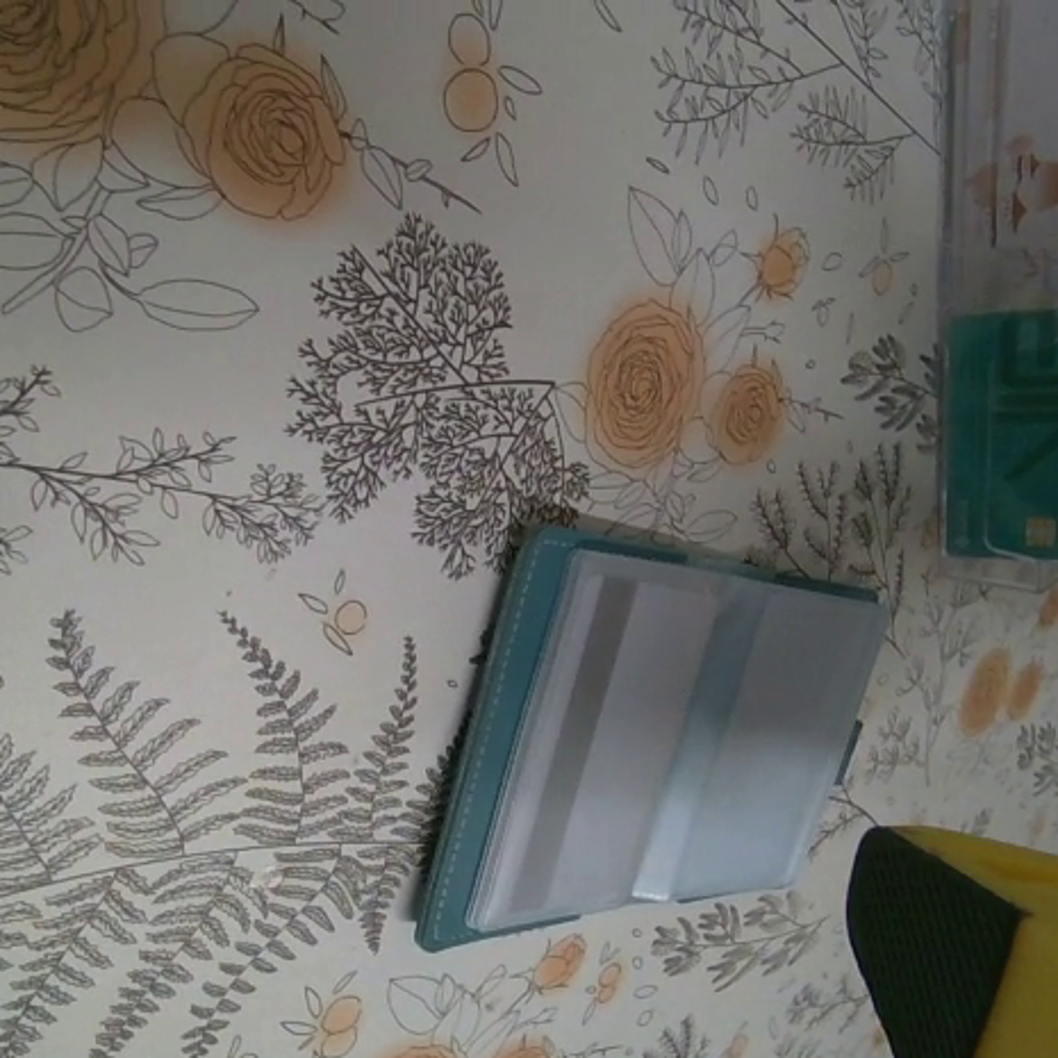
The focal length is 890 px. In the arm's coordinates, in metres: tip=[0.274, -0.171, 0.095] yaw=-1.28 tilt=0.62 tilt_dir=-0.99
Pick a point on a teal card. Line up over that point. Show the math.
Teal card: pixel (1031, 444)
Where the gripper would land: (156, 639)
Offset right in the picture ~ 0.270 m
Offset up in the picture ~ 0.009 m
Picture right, in the arm's axes = (cos(yaw), sin(yaw)) = (cos(-1.28), sin(-1.28)) = (0.287, -0.958)
Picture up, in the arm's axes = (-sin(yaw), cos(yaw)) = (0.958, 0.287)
Move = offset right * picture right + offset up * picture up = 0.270 * (0.287, -0.958) + 0.009 * (0.958, 0.287) = (0.086, -0.256) m
New position = tip + move = (0.274, -0.171) + (0.086, -0.256) = (0.360, -0.427) m
Distance to move = sqrt(0.086**2 + (-0.256)**2) = 0.270 m
Already lined up (within 0.02 m)? 0.270 >= 0.02, so no
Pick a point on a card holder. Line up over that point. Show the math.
Card holder: pixel (656, 751)
Where the gripper would land: (156, 639)
Offset right in the picture ~ 0.125 m
Offset up in the picture ~ -0.058 m
Picture right, in the arm's axes = (cos(yaw), sin(yaw)) = (cos(-1.28), sin(-1.28)) = (0.287, -0.958)
Picture up, in the arm's axes = (-sin(yaw), cos(yaw)) = (0.958, 0.287)
Move = offset right * picture right + offset up * picture up = 0.125 * (0.287, -0.958) + (-0.058) * (0.958, 0.287) = (-0.020, -0.136) m
New position = tip + move = (0.274, -0.171) + (-0.020, -0.136) = (0.254, -0.307) m
Distance to move = sqrt((-0.020)**2 + (-0.136)**2) = 0.137 m
Already lined up (within 0.02 m)? 0.137 >= 0.02, so no
